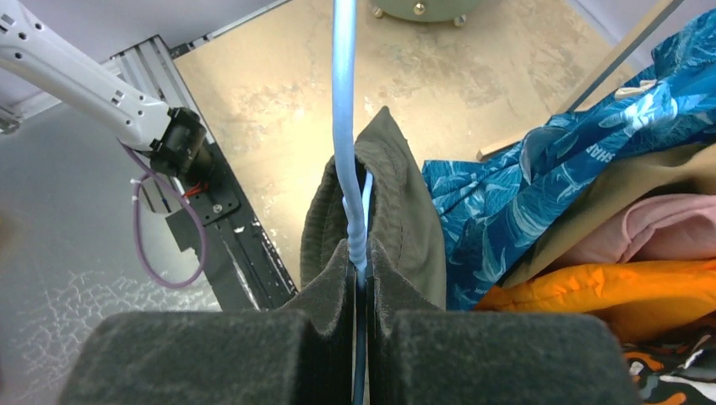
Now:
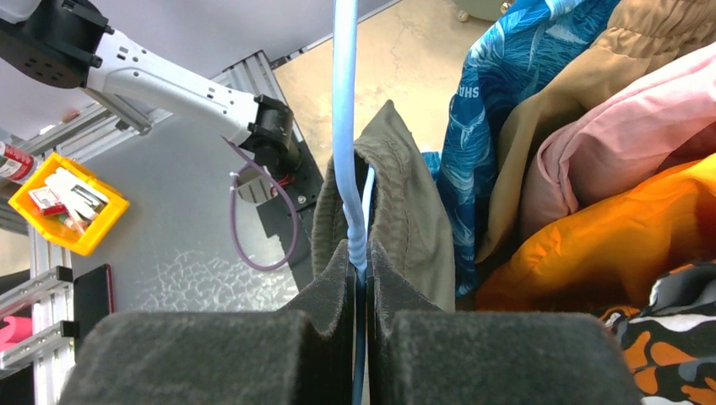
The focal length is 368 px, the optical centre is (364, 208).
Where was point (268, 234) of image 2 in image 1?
[182, 248]
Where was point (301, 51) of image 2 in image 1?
[206, 39]
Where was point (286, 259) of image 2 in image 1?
[202, 274]
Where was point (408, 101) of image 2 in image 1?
[325, 100]
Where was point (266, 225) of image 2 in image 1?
[178, 238]
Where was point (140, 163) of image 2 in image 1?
[8, 168]
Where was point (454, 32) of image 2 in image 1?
[369, 28]
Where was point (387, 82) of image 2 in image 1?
[302, 78]
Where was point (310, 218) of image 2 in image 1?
[227, 228]
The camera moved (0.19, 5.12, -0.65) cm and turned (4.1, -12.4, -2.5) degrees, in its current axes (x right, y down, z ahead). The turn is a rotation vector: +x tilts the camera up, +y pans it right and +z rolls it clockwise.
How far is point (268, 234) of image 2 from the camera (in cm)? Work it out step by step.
Match in image 1: (182, 248)
Lens distortion: small
With the camera's turn undone = (182, 248) rotated by (-4.1, 12.4, 2.5) degrees = (270, 265)
Parallax in y = 265 − 234 = 31 px
Pixels from centre = 265 − 208 = 57 px
Depth = (focal length × move down − pixels from centre × move ahead) / parallax = (368 × 5.12 − 57 × (-0.65)) / 31 = (1884.16 − (-37.05)) / 31 = 1921.21 / 31 = 62.0 cm
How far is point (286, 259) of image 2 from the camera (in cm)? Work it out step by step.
Match in image 1: (202, 274)
Lens distortion: small
With the camera's turn undone = (202, 274) rotated by (-4.1, 12.4, 2.5) degrees = (285, 291)
Parallax in y = 291 − 259 = 32 px
Pixels from centre = 291 − 208 = 83 px
Depth = (focal length × move down − pixels from centre × move ahead) / parallax = (368 × 5.12 − 83 × (-0.65)) / 32 = (1884.16 − (-53.95)) / 32 = 1938.11 / 32 = 60.6 cm
